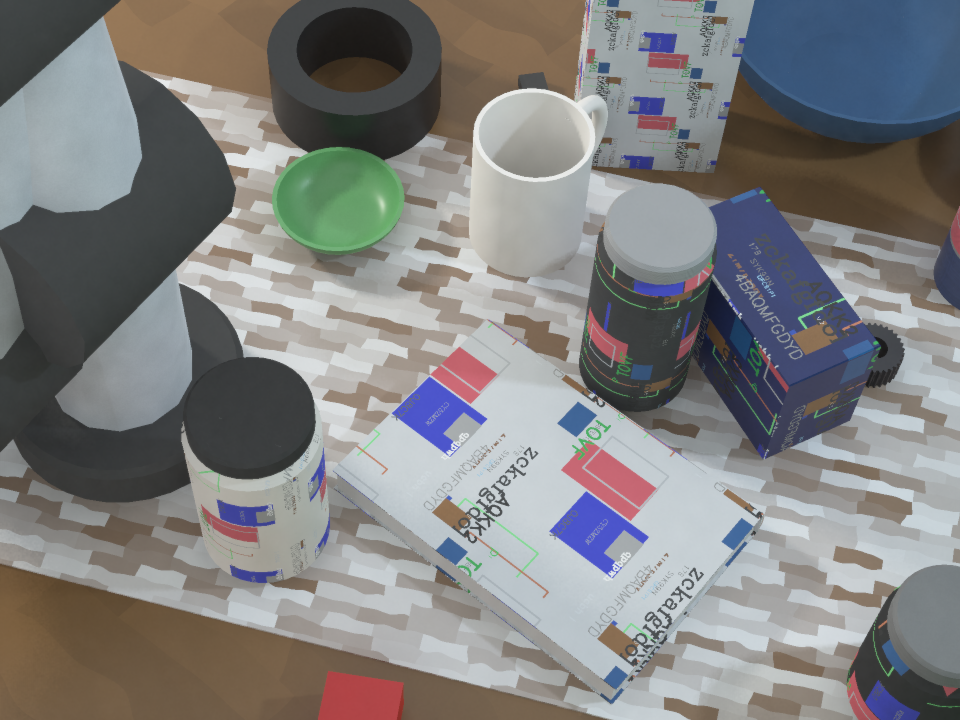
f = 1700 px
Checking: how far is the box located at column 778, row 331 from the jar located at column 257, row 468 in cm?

31.0 cm

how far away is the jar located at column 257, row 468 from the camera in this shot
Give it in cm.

84.5 cm

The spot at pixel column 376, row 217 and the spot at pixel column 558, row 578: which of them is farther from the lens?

The spot at pixel column 376, row 217

